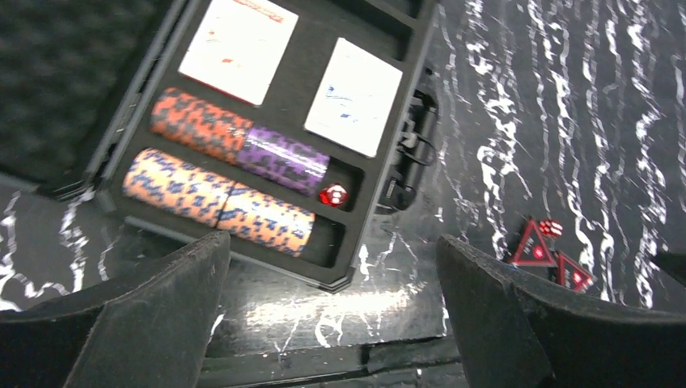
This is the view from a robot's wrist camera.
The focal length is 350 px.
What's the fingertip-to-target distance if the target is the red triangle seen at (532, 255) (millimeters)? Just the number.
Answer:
361
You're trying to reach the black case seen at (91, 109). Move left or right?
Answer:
left
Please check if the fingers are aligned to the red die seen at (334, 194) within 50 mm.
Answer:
No.
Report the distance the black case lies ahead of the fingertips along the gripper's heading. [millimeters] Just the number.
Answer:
129
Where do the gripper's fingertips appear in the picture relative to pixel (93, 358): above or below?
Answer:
Above.
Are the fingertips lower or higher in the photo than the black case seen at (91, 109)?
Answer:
Lower.
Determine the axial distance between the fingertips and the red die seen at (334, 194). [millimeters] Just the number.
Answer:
117
